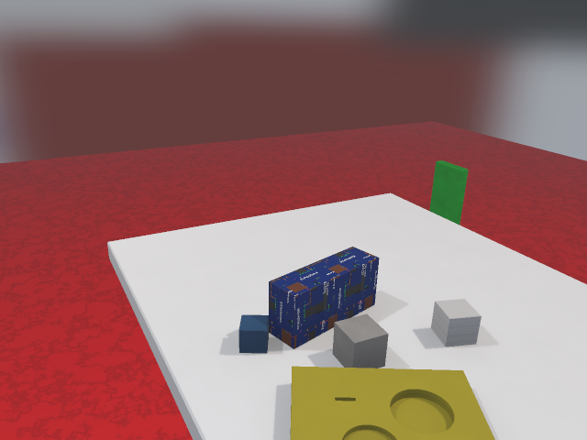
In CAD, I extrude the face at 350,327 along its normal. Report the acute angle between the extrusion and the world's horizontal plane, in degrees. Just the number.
90
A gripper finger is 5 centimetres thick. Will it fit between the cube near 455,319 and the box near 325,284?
yes
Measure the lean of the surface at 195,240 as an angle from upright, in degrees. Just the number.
90
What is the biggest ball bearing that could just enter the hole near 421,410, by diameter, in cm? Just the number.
5
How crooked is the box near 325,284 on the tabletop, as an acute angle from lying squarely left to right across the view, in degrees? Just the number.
43
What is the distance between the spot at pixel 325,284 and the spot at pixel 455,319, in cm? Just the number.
14
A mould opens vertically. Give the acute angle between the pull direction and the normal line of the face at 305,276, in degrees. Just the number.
0
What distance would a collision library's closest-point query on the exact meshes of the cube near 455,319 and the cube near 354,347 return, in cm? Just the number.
8
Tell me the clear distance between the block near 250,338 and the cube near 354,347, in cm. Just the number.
7
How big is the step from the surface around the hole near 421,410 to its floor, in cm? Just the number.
1
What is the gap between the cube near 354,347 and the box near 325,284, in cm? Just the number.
3
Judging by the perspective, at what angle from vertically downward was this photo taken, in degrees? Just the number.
68
